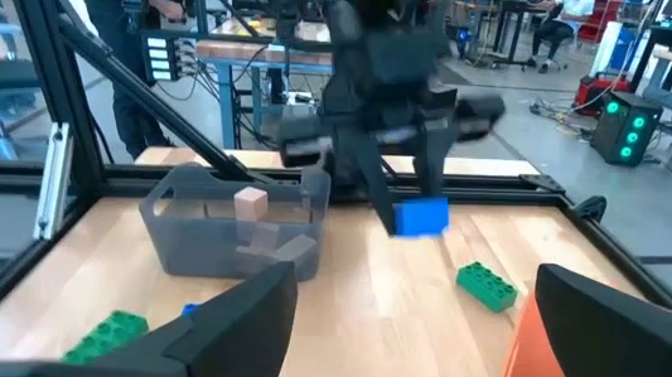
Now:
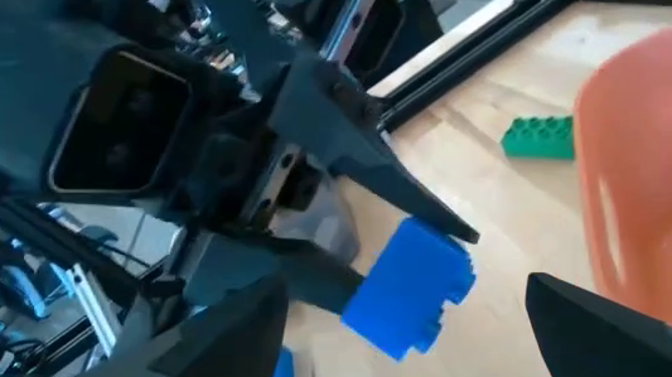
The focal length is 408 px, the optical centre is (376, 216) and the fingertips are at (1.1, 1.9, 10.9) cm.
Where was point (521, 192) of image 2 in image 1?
[453, 314]
